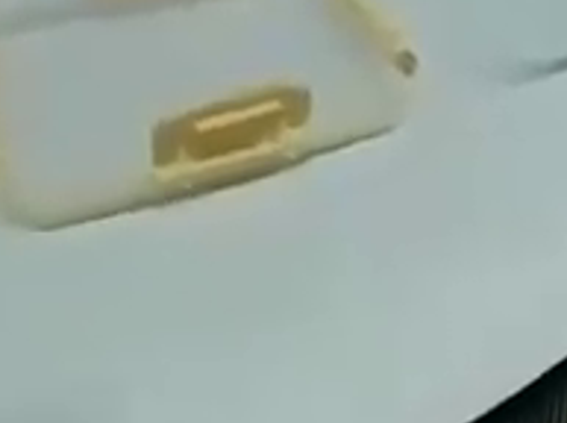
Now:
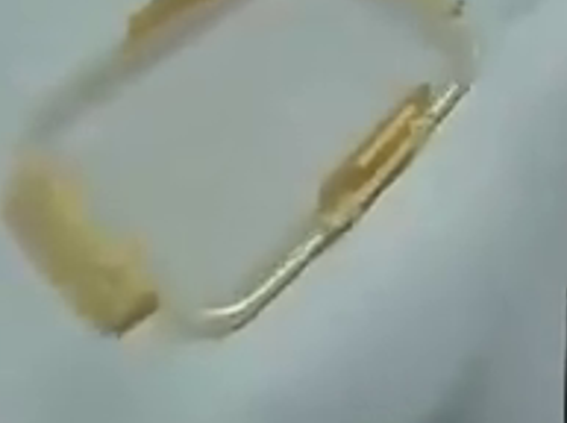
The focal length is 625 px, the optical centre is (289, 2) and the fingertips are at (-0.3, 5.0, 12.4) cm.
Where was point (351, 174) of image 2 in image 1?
[187, 134]
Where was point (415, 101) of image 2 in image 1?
[286, 101]
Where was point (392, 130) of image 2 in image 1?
[248, 114]
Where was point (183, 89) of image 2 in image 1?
[117, 40]
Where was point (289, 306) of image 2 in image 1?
[101, 234]
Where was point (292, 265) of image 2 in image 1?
[118, 204]
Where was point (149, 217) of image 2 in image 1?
[30, 119]
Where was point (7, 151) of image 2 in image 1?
out of view
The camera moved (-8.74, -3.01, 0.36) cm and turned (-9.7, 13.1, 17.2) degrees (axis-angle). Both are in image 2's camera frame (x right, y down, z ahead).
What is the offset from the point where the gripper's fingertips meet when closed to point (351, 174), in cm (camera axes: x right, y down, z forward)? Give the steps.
In image 1: (187, 134)
Lens distortion: small
Corrected for the turn = (187, 134) rotated by (9.7, -13.1, -17.2) degrees = (69, 79)
Parallax in x = 69 − 351 = -282 px
Pixels from centre = 69 − 289 = -220 px
Depth = (focal length × move right − pixels from centre × move ahead) / parallax = (625 × (-8.74) − (-220) × 0.36) / (-282) = (-5462.5 − (-79.2)) / (-282) = -5383.3 / (-282) = 19.1 cm
Right of the camera = (x − centre x) × depth / focal length = (351 − 289) × 19.1 / 625 = 1.9 cm
Down from the camera = (y − centre y) × depth / focal length = (174 − 2) × 19.1 / 625 = 5.3 cm
Offset = (right, down, depth) − fingertips = (1.9, 5.3, 19.1) − (-0.3, 5.0, 12.4) = (2.2, 0.3, 6.7) cm
Would the fingertips close on that exact spot? no
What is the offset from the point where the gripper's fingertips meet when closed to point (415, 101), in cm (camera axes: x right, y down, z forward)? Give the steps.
In image 1: (286, 101)
Lens distortion: small
Corrected for the turn = (286, 101) rotated by (9.7, -13.1, -17.2) degrees = (157, 15)
Parallax in x = 157 − 415 = -258 px
Pixels from centre = 157 − 289 = -132 px
Depth = (focal length × move right − pixels from centre × move ahead) / parallax = (625 × (-8.74) − (-132) × 0.36) / (-258) = (-5462.5 − (-47.52)) / (-258) = -5414.98 / (-258) = 21.0 cm
Right of the camera = (x − centre x) × depth / focal length = (415 − 289) × 21.0 / 625 = 4.2 cm
Down from the camera = (y − centre y) × depth / focal length = (101 − 2) × 21.0 / 625 = 3.3 cm
Offset = (right, down, depth) − fingertips = (4.2, 3.3, 21.0) − (-0.3, 5.0, 12.4) = (4.5, -1.7, 8.6) cm
Would the fingertips close on that exact spot? no
